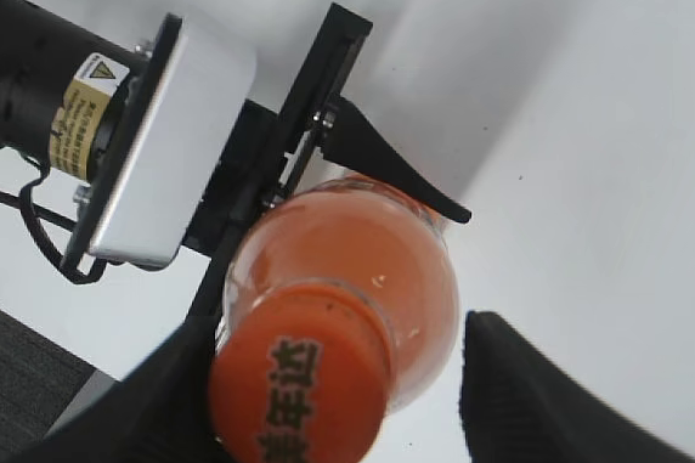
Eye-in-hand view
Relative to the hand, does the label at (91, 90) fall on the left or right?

left

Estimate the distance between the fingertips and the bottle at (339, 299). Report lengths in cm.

I'd put it at 2.2 centimeters.

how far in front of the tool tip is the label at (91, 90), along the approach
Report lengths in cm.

About 13.0 centimeters along the axis.

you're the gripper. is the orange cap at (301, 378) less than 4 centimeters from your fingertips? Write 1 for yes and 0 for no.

1

